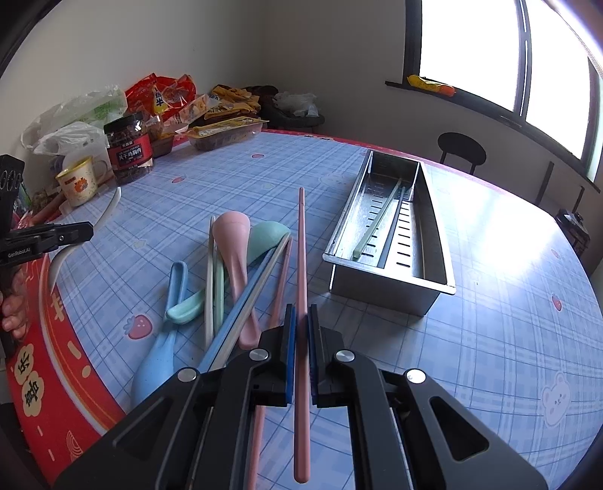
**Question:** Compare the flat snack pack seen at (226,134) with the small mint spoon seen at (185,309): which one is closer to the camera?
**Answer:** Should be the small mint spoon.

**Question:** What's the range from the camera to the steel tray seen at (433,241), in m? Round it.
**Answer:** Maybe 0.19 meters.

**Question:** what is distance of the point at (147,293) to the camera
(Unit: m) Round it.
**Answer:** The point at (147,293) sits about 0.17 meters away.

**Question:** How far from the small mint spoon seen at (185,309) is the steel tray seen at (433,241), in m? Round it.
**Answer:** Around 0.22 meters, point to point.

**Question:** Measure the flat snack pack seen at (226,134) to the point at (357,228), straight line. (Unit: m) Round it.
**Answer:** Somewhere around 0.40 meters.

